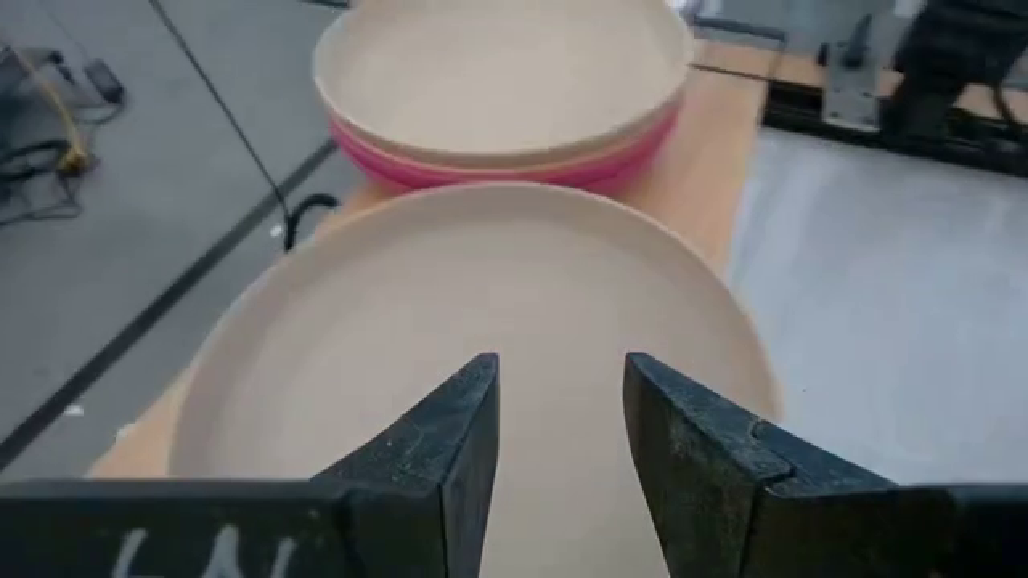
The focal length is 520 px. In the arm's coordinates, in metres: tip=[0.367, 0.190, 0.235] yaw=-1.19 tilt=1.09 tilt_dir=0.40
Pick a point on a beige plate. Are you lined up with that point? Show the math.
Beige plate: at (466, 321)
Where the gripper would land, going straight down: (557, 528)
Error right in the image ≈ -0.035 m
Error up in the image ≈ 0.082 m
Image right, in the arm's axes = (cos(yaw), sin(yaw)) = (cos(-1.19), sin(-1.19)) = (0.372, -0.928)
Image up, in the arm's axes = (-sin(yaw), cos(yaw)) = (0.928, 0.372)
Move = error right × image right + error up × image up = -0.035 × (0.372, -0.928) + 0.082 × (0.928, 0.372) = (0.063, 0.063) m
Target = tip + move = (0.367, 0.190) + (0.063, 0.063) = (0.430, 0.253) m
Distance to move = √(0.063² + 0.063²) = 0.089 m
Lined up (within 0.02 m)? 0.089 ≥ 0.02, so no
